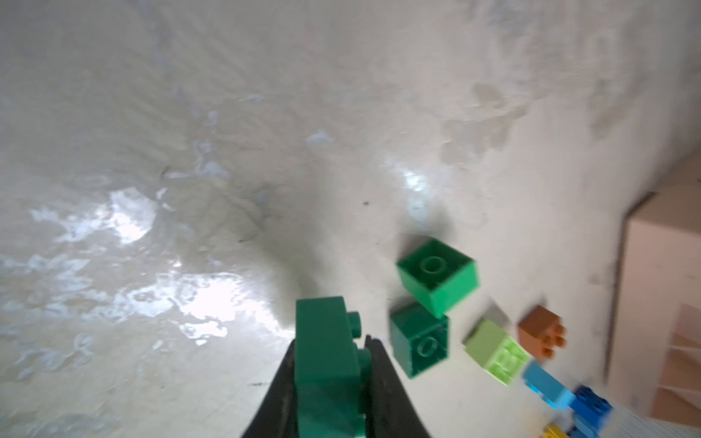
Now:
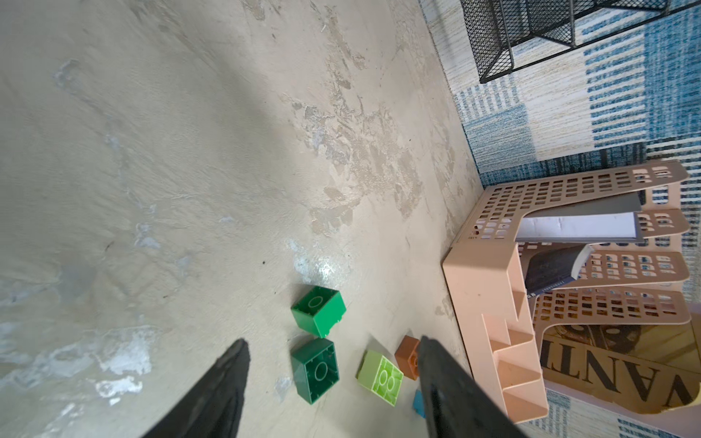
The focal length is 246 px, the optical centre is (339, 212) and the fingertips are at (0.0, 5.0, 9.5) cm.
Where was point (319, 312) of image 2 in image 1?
[441, 287]
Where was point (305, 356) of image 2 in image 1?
[409, 328]
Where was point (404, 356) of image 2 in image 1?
[532, 331]
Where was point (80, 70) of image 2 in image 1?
out of view
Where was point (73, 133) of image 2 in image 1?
out of view
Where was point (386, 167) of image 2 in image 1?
[594, 42]
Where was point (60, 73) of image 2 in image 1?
out of view
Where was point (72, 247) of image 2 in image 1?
[121, 173]
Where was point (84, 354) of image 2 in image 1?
[162, 297]
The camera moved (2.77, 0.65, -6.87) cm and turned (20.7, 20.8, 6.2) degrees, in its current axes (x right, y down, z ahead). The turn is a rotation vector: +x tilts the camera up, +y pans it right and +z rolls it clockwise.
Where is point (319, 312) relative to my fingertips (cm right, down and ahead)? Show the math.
Match in image 1: (441, 287)
Lens distortion: small
Corrected for the turn = (441, 287) rotated by (-20.7, -20.8, -6.2) degrees = (368, 380)
Parallax in y = 380 - 312 = 68 px
Pixels from centre = 380 - 212 = 168 px
Depth = (focal length × move down - pixels from centre × move ahead) / parallax = (246 × 0.65 - 168 × (-6.87)) / 68 = (159.9 - (-1154.16)) / 68 = 1314.06 / 68 = 19.3 cm
Right of the camera ≈ -1.5 cm
Down from the camera ≈ 7.3 cm
From the fingertips = (right, down, depth) - fingertips = (-1.5, 7.3, 19.3) - (0.0, 5.0, 9.5) = (-1.5, 2.3, 9.8) cm
Is that point where the fingertips would close? no
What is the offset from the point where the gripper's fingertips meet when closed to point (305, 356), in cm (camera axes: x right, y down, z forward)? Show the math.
Match in image 1: (409, 328)
Lens distortion: small
Corrected for the turn = (409, 328) rotated by (-20.7, -20.8, -6.2) degrees = (344, 449)
Parallax in y = 449 - 356 = 93 px
Pixels from centre = 449 - 212 = 237 px
Depth = (focal length × move down - pixels from centre × move ahead) / parallax = (246 × 0.65 - 237 × (-6.87)) / 93 = (159.9 - (-1628.19)) / 93 = 1788.09 / 93 = 19.2 cm
Right of the camera ≈ -2.6 cm
Down from the camera ≈ 10.6 cm
From the fingertips = (right, down, depth) - fingertips = (-2.6, 10.6, 19.2) - (0.0, 5.0, 9.5) = (-2.6, 5.6, 9.7) cm
Is that point where the fingertips would close? no
